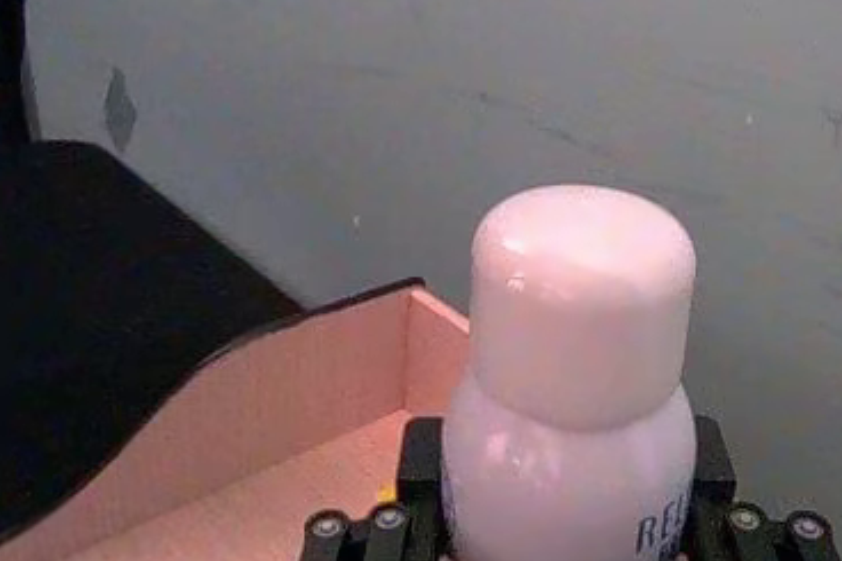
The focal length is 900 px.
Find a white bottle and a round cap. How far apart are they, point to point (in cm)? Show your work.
White bottle: at (566, 429), depth ~ 12.7 cm
Round cap: at (582, 269), depth ~ 12.2 cm
Difference across the image ~ 2.3 cm
Depth difference = 12.7 - 12.2 = 0.5 cm
Straight-line distance = sqrt(difference across the image**2 + depth difference**2) = sqrt(2.3**2 + 0.5**2) = 2.4 cm
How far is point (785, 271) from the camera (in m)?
0.333
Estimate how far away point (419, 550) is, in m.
0.136
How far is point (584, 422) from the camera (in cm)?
12.6
